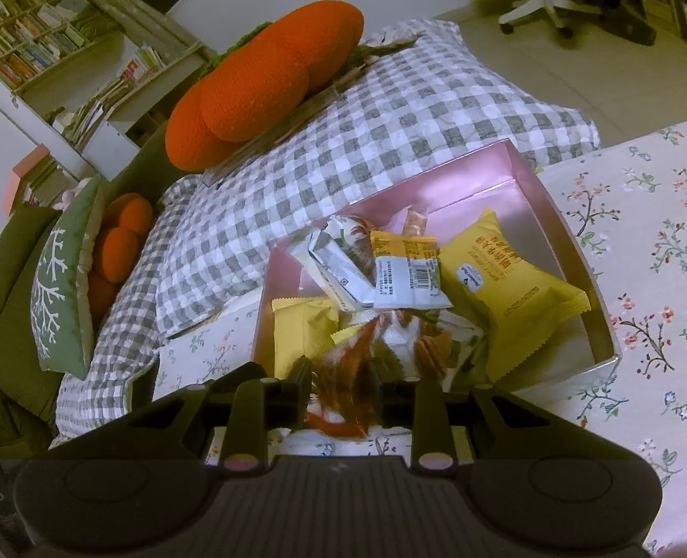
In this picture, how far from the camera is the surface at (68, 276) (inches)?
=> Approximately 17.0 inches
Is the surface at (142, 122) nearer to the camera than the green pillow near (61, 289), or the other way round? Not visible? Then just say 'None'.
=> The green pillow near (61, 289)
How far does the camera sit from the surface at (469, 78) (inches)?
=> Approximately 10.8 inches
how far is it the surface at (284, 81) to the red snack near (341, 405)
[inches]
Not visible? Then just say 'None'.
=> Approximately 13.4 inches
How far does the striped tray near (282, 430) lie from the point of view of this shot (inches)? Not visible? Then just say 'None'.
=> None
